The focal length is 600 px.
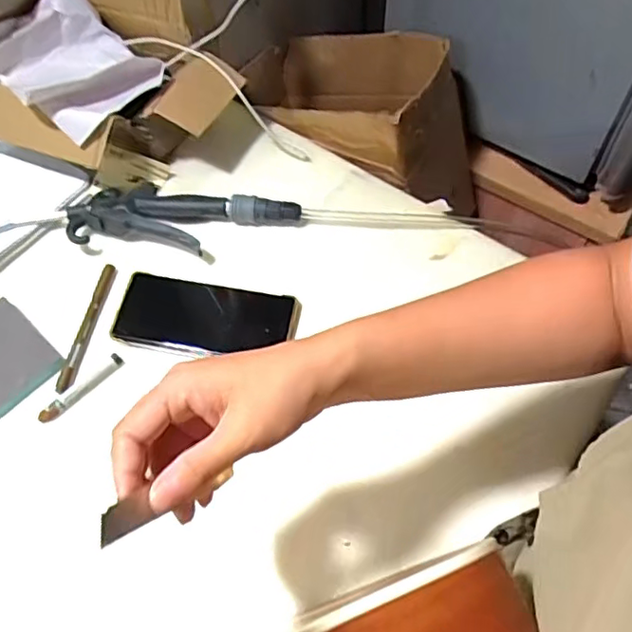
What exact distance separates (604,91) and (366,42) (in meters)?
0.29

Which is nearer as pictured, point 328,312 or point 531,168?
point 328,312

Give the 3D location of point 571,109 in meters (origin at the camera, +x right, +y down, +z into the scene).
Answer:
(0.301, -0.243, 0.709)

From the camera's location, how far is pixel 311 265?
0.59 metres

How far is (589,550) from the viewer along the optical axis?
251mm

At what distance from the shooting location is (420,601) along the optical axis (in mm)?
275

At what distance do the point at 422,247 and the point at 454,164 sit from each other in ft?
0.76

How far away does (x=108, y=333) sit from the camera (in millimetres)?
553

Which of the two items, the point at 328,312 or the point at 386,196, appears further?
the point at 386,196

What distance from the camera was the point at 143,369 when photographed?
548 mm

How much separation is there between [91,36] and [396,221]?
1.259 ft

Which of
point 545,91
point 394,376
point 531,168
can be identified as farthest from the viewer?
point 531,168

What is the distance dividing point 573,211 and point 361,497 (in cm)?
50.5

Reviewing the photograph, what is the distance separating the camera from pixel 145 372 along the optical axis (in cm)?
54.7

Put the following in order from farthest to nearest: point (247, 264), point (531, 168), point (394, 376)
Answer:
point (531, 168) → point (247, 264) → point (394, 376)

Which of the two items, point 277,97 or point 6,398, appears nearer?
point 6,398

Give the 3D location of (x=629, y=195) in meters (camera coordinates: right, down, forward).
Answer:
(0.399, -0.154, 0.767)

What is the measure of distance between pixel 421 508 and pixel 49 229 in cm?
45.6

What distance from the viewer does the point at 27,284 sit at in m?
0.59

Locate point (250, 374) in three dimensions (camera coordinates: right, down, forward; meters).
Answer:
(-0.033, 0.029, 0.303)

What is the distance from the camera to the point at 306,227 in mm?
616

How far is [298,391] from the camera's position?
300 millimetres

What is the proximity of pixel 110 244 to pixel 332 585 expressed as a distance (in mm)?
391
